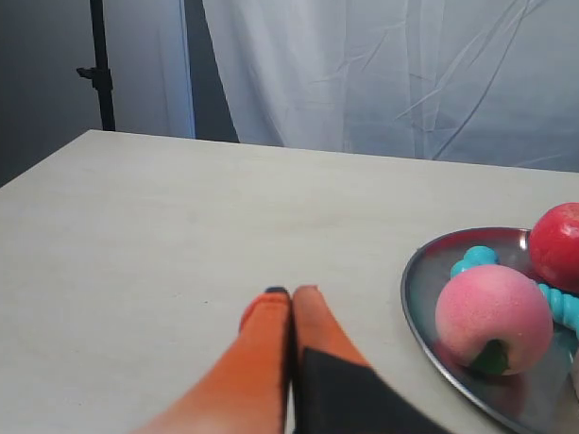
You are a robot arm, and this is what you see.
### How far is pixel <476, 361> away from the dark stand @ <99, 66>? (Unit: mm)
About 737 mm.

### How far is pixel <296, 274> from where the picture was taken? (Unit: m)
0.443 m from the camera.

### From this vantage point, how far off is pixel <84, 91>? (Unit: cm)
It's roughly 101.5 cm from the lens.

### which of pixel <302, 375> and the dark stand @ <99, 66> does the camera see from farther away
The dark stand @ <99, 66> is more distant.

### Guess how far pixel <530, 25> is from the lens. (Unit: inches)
Roughly 28.2 in.

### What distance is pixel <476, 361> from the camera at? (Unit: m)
0.339 m, roughly.

